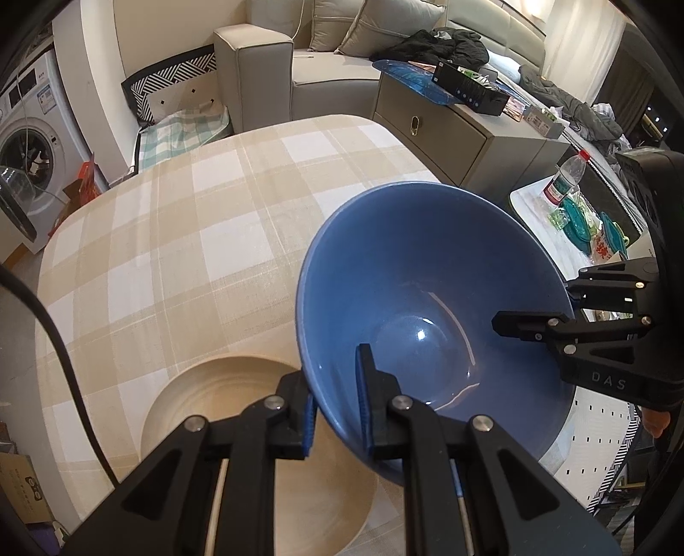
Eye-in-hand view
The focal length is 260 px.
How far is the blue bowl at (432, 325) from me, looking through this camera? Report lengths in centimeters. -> From the lens, the blue bowl at (432, 325) is about 18.1 centimeters away.
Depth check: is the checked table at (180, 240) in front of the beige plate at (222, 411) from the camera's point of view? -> No.
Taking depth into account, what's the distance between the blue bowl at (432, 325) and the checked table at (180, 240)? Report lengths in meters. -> The segment joining the blue bowl at (432, 325) and the checked table at (180, 240) has a length of 0.294 meters.
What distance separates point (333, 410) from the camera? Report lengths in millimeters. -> From the viewpoint of this photo, point (333, 410) is 89 millimeters away.
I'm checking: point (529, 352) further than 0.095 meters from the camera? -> Yes.
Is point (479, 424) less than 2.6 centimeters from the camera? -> No.
